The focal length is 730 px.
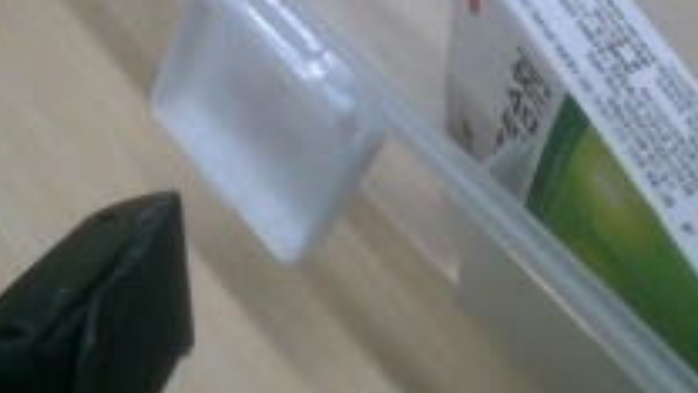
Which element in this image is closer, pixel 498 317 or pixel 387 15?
pixel 498 317

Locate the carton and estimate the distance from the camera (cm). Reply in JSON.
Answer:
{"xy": [599, 159], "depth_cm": 15.9}

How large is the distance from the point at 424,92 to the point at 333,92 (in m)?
0.117

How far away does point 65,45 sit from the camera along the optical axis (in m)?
0.292

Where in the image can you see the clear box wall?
(558, 297)

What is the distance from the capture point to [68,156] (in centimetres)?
27.3

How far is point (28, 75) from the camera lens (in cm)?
28.8

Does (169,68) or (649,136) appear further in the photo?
(169,68)

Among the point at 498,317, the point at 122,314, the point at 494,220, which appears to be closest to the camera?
the point at 122,314

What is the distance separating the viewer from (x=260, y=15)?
0.558ft

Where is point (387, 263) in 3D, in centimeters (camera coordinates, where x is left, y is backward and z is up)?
(-1.3, -24.8, -2.3)

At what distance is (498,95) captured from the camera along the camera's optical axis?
0.649ft

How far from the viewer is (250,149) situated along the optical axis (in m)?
0.200

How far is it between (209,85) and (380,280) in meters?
0.087

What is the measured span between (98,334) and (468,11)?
0.146 meters

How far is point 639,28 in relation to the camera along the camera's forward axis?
16.3 cm

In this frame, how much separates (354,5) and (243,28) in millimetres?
123

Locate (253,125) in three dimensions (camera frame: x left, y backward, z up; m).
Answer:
(0.025, -0.198, 0.019)

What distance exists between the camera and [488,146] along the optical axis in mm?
227
